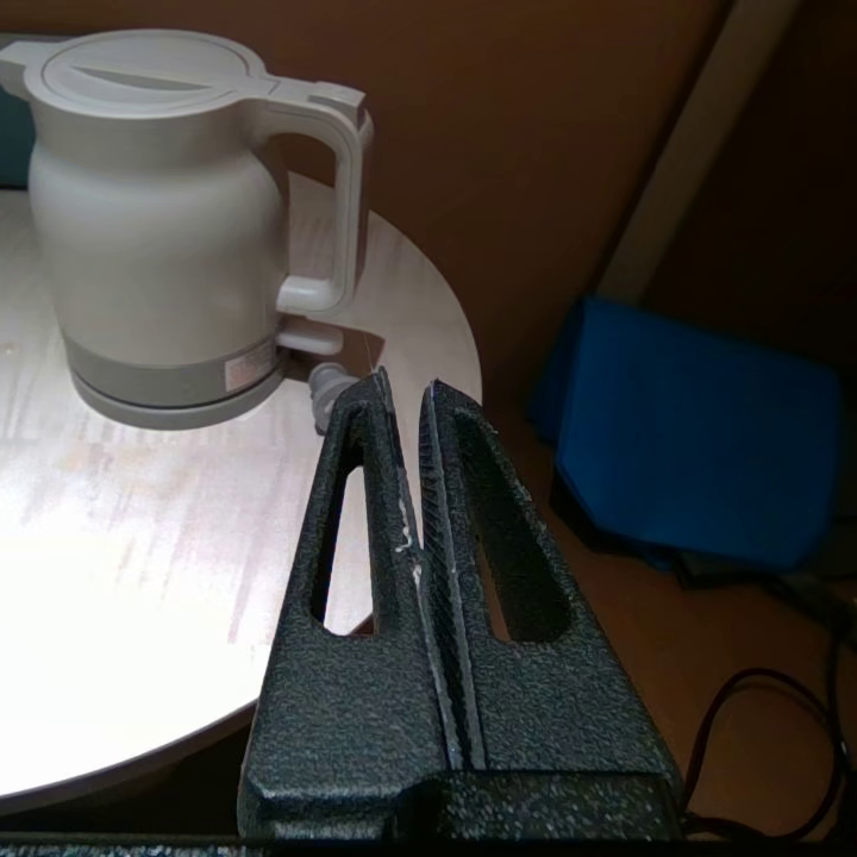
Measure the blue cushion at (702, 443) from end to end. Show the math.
Real span: about 30.9 cm
Endpoints: (536, 395), (835, 483)
Span in the image = sqrt((835 - 536)^2 + (483 - 395)^2) = 312 px
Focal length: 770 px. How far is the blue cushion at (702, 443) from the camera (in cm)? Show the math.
Depth = focal length * real span / span in the image = 770 * 30.9 / 312 = 76.3 cm
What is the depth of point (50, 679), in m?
0.345
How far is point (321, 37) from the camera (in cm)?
67.8
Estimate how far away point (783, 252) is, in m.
0.795
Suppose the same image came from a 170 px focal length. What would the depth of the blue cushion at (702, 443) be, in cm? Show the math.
Depth = focal length * real span / span in the image = 170 * 30.9 / 312 = 16.8 cm
